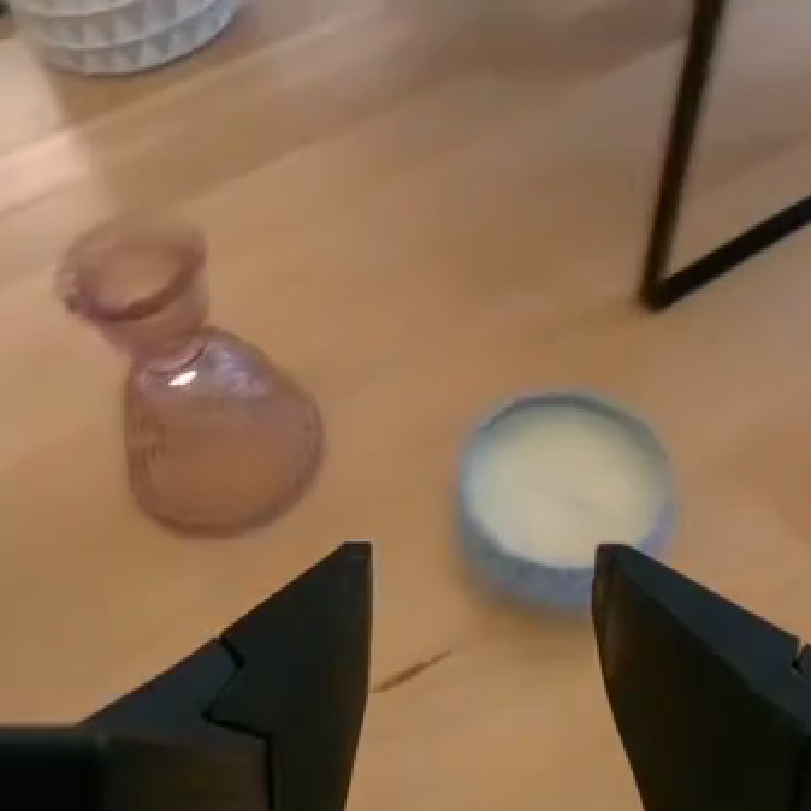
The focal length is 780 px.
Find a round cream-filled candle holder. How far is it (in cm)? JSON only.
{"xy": [542, 576], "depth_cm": 20.9}
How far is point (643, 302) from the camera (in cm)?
29.6
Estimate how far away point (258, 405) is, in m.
0.250
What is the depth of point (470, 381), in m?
0.285
